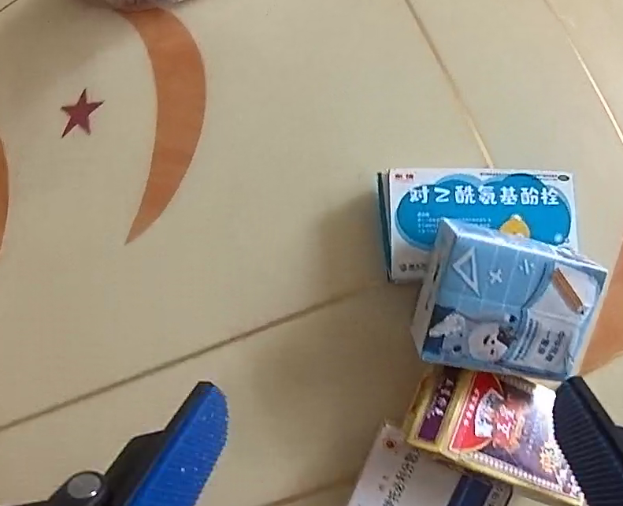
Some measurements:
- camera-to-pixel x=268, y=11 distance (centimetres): 31.9
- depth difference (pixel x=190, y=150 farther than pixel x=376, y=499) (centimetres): 6.7
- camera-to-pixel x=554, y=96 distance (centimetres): 28.7
